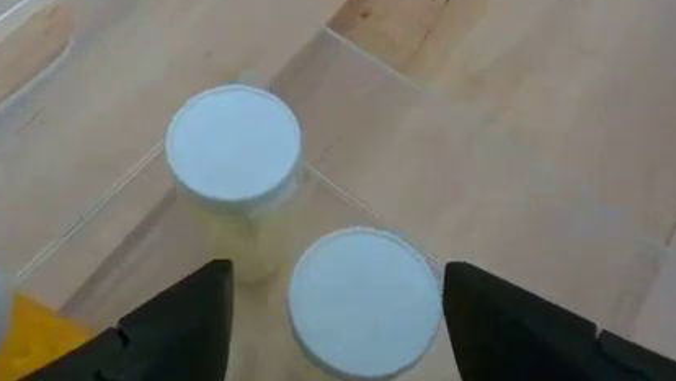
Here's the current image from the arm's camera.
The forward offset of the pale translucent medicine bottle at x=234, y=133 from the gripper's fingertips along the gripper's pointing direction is 0.2 inches.
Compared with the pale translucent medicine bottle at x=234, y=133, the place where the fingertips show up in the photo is lower.
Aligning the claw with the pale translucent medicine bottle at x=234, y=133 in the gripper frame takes 0.9 inches to the left and 1.2 inches up.
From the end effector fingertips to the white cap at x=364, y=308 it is 0.7 inches.
